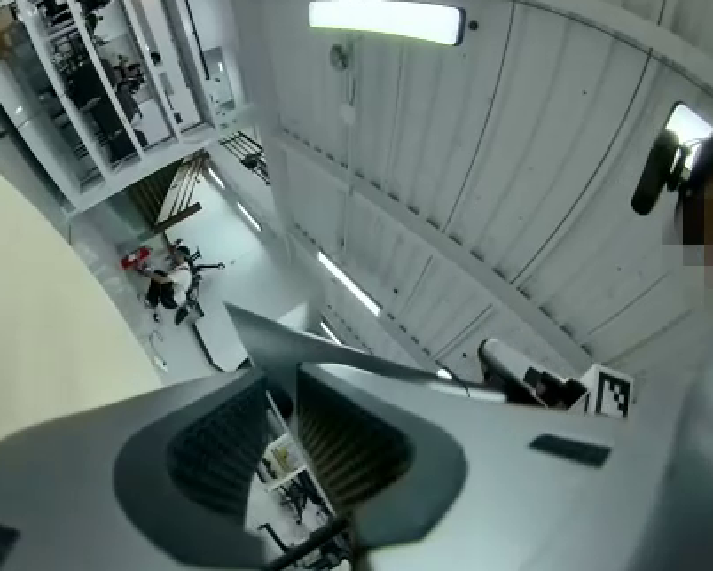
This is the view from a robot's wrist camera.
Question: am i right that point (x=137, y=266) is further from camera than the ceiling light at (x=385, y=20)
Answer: Yes.

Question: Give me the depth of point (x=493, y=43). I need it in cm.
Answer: Approximately 115.8 centimeters.

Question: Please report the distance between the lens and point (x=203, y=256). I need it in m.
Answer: Approximately 4.926 meters.

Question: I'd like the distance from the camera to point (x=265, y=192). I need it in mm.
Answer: Approximately 5055 millimeters.

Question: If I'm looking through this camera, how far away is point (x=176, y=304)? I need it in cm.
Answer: Approximately 299.0 centimeters.

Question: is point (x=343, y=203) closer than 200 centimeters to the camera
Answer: No.

